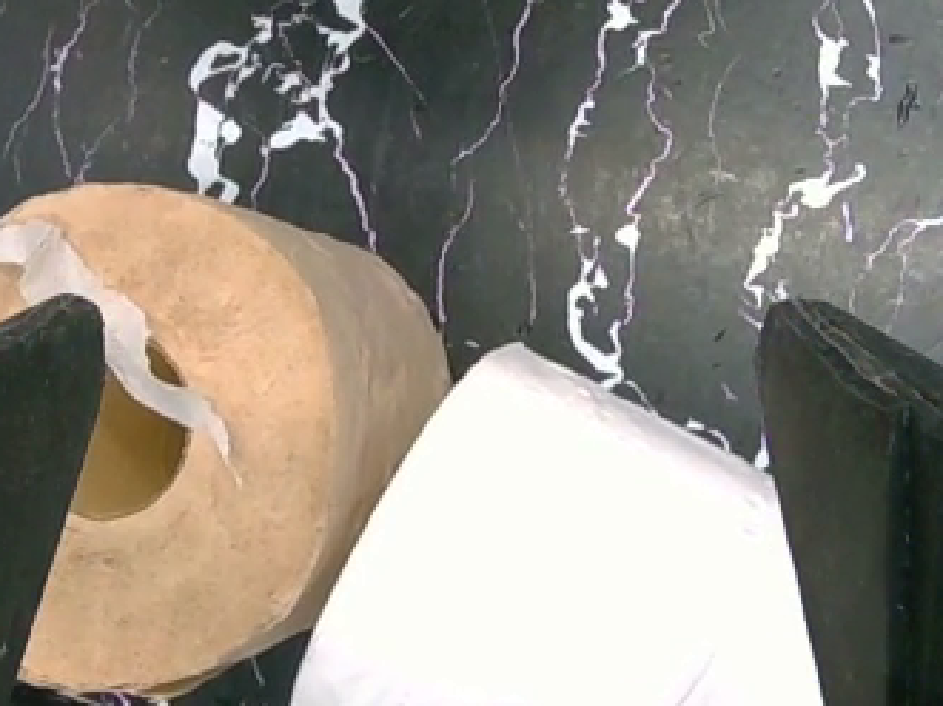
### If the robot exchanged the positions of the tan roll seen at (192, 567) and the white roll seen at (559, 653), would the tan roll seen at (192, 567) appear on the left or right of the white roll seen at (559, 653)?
Right.

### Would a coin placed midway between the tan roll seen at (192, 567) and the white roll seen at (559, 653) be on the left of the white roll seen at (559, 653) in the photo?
Yes.

